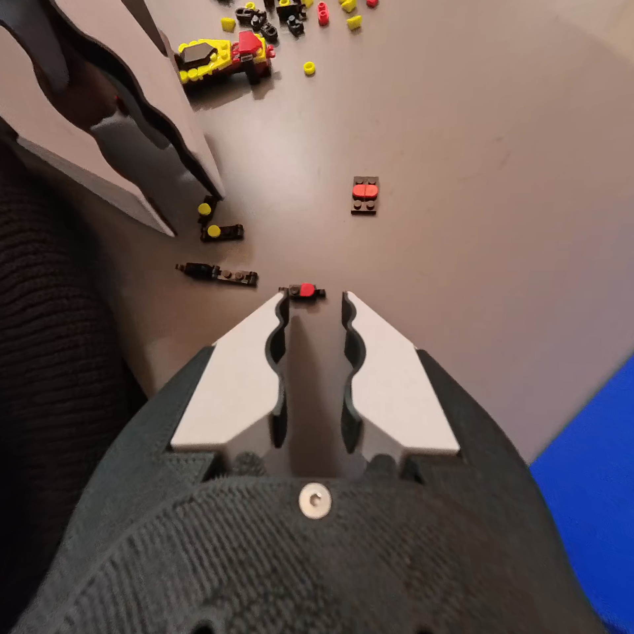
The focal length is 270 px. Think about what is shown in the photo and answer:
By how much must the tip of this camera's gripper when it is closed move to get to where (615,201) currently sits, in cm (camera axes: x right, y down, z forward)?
(17.3, -5.2, 0.1)

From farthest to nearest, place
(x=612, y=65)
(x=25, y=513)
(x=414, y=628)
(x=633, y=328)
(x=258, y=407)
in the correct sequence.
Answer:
(x=612, y=65) → (x=633, y=328) → (x=25, y=513) → (x=258, y=407) → (x=414, y=628)

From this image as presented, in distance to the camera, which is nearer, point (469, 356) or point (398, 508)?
point (398, 508)

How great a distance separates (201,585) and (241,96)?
0.854ft

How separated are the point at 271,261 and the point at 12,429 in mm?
152

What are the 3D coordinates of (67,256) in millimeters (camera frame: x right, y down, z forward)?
(-143, -35, 152)

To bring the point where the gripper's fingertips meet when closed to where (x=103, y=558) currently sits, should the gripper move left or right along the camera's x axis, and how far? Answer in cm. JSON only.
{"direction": "left", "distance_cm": 3.5}

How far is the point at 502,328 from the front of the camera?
150mm

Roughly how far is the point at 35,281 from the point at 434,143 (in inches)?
9.69

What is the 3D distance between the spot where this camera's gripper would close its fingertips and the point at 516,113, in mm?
173

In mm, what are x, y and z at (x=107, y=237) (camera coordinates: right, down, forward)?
(-149, -57, 189)

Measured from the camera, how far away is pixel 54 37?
0.421 ft

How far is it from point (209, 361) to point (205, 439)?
0.094ft

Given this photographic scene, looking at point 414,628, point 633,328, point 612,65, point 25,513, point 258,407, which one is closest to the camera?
point 414,628

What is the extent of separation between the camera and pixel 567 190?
158 mm

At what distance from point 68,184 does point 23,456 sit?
0.619 ft

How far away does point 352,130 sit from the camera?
0.597 ft

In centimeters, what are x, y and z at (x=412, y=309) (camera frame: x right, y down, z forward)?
(5.7, -0.4, 15.7)

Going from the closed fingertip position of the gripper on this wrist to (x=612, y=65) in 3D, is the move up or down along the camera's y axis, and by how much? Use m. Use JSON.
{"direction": "up", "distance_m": 0.144}

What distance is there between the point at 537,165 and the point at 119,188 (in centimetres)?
23.4

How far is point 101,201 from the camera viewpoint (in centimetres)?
19.5

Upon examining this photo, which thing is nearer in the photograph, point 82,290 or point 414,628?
point 414,628

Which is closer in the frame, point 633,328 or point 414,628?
point 414,628

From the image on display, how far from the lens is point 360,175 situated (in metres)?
0.18

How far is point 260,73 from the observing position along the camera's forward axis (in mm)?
195

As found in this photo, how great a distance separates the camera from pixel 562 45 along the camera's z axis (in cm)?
17.4

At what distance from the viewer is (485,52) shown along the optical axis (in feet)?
0.59
